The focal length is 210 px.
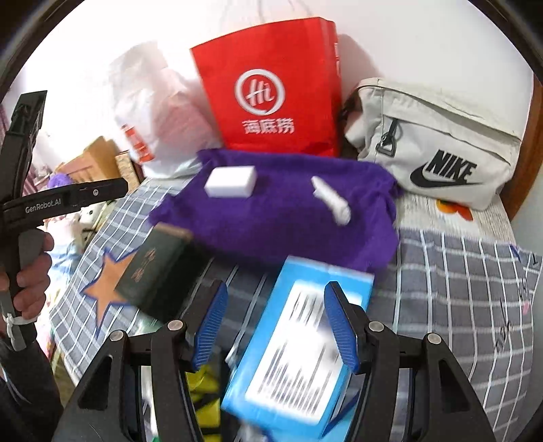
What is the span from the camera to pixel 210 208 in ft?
1.134

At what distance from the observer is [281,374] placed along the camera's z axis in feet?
0.452

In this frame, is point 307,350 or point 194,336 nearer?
point 194,336

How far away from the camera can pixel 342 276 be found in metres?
0.180

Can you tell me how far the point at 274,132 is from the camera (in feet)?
1.110

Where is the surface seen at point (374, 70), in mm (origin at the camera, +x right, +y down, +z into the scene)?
(185, -302, 274)

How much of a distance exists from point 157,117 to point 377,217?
0.405m

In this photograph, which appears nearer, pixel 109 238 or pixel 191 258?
pixel 191 258

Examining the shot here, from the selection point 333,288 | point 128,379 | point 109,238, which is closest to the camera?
point 128,379

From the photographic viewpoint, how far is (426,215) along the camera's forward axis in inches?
10.68

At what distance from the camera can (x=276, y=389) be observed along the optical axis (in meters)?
0.131

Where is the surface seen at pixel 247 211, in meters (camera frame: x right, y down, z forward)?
(-0.045, -0.031, 0.331)

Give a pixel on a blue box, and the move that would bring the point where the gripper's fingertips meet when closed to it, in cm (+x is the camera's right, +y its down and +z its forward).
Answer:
(299,340), offset (1.8, 5.2, 2.4)

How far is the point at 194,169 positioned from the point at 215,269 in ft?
0.810

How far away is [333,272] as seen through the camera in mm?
184

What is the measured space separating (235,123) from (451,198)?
0.411m

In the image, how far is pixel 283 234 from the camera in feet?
0.955

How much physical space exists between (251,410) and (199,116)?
48.7 cm
